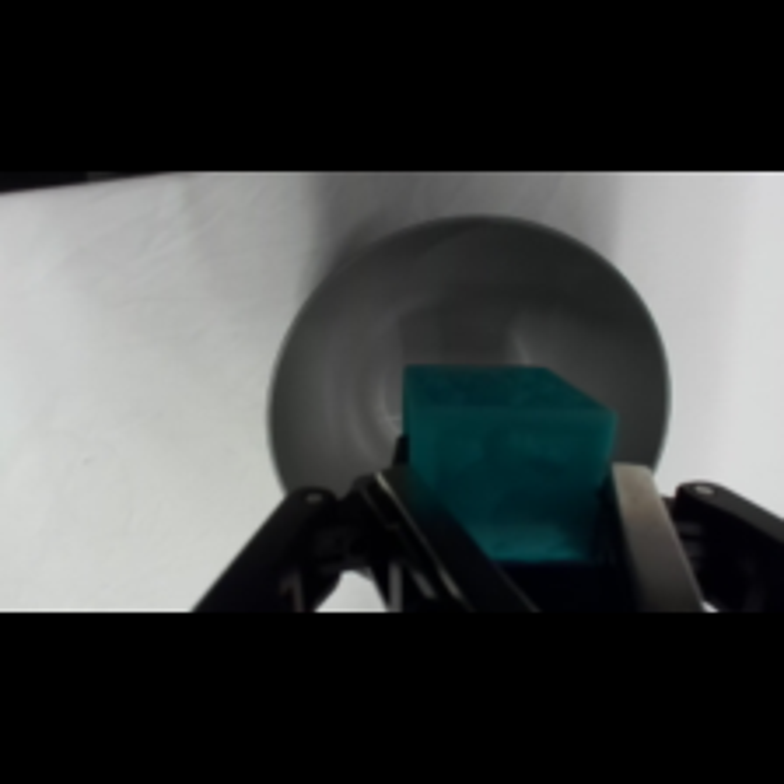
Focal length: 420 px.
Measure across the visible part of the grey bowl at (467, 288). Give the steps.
Actual size ~ 16.2 cm
Edges: (279, 365), (655, 335)
Size in the image = sqrt((655 - 279)**2 + (365 - 335)**2) = 377 px
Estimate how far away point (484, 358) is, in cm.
23.7
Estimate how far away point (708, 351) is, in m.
0.242
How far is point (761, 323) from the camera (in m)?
0.238
